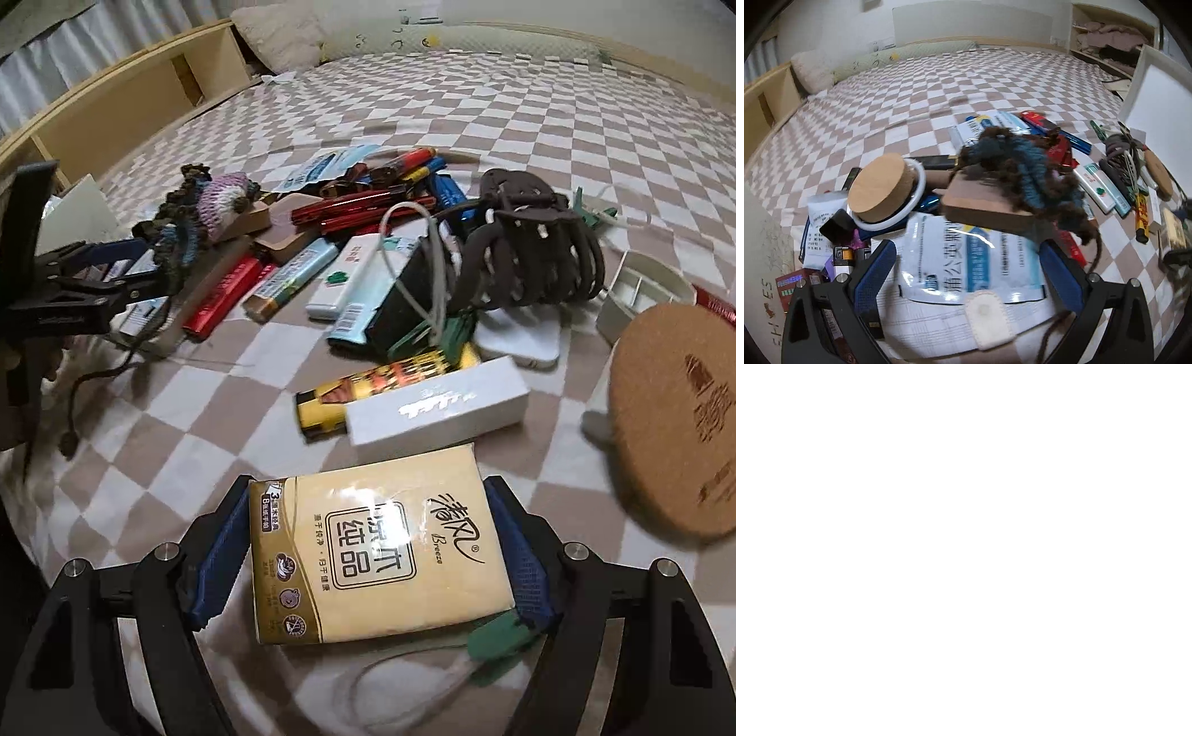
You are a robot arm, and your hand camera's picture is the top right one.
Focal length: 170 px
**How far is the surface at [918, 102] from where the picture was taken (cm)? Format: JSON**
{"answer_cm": 32.2}

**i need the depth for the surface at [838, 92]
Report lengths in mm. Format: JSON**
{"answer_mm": 501}

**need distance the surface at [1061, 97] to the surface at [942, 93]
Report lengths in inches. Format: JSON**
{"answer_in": 11.9}

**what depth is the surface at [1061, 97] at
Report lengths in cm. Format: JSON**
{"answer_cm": 34.6}

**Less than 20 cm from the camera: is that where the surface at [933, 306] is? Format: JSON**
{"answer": true}

